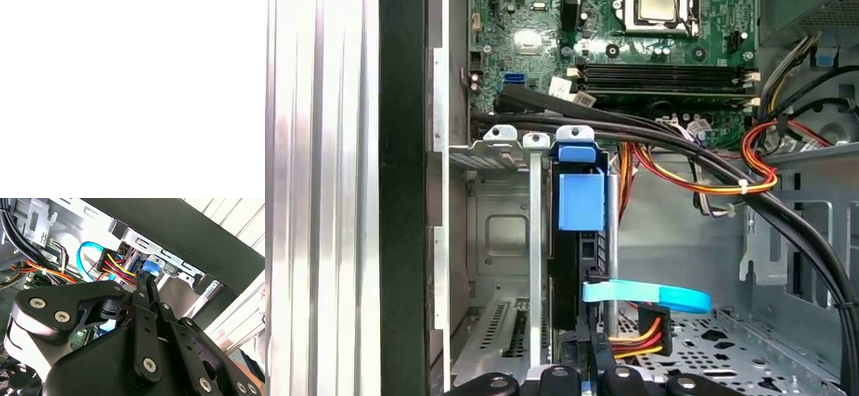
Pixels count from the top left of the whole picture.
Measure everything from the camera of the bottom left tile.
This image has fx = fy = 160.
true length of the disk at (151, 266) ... 17 millimetres
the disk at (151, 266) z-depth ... 156 millimetres
